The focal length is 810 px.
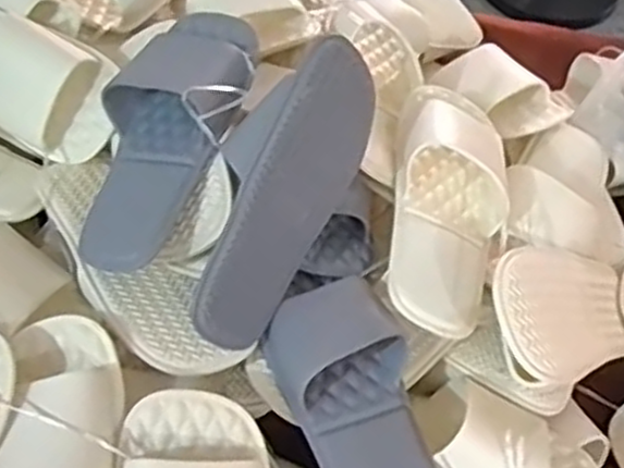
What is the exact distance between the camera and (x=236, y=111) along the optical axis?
61.1cm

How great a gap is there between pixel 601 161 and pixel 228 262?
0.427 metres

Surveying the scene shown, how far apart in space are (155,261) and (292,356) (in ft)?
0.409

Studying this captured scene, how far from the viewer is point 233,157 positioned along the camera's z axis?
0.594 metres

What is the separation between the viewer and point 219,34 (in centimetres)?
65.1

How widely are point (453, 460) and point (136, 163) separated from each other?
32.9 cm

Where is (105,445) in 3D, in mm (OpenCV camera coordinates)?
(-137, 141, 530)

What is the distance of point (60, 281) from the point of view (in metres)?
0.625

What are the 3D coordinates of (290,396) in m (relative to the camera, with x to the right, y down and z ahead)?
(-0.016, 0.120, 0.594)

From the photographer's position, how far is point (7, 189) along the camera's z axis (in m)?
0.684

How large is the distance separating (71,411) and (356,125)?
0.296 m

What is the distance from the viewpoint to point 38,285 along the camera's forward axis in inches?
23.55

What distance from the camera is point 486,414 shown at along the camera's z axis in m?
0.593

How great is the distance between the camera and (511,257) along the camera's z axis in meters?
0.601

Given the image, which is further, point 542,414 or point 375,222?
point 375,222

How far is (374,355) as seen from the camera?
0.630 metres

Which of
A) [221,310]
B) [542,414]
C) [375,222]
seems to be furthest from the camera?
[375,222]

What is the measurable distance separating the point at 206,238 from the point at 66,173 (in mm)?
169

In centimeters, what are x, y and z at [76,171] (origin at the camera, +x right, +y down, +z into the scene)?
(-20.3, -5.4, 68.9)

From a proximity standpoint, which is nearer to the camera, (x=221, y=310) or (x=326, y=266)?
(x=221, y=310)

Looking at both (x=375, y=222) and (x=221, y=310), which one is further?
(x=375, y=222)

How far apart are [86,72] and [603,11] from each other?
73.20 inches

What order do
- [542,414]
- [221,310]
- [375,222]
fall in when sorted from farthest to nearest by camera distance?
[375,222], [542,414], [221,310]
